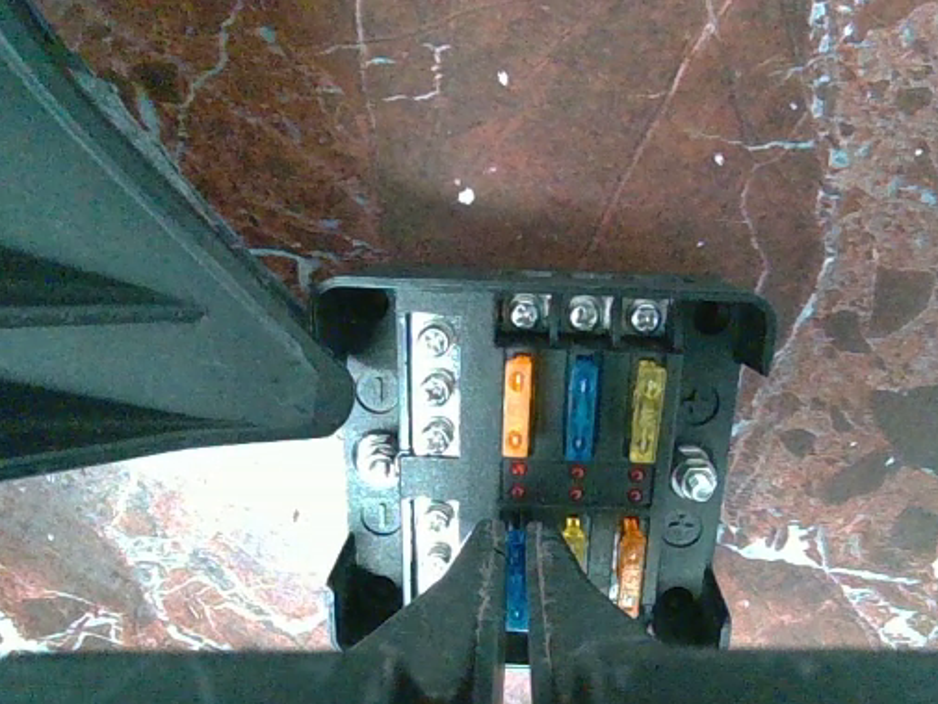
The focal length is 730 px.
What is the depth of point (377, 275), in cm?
13.3
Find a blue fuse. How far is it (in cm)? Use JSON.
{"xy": [584, 376], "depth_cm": 14.1}
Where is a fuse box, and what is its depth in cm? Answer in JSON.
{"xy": [554, 400], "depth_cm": 14.5}
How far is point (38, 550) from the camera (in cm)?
19.1
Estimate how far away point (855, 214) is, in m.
0.158
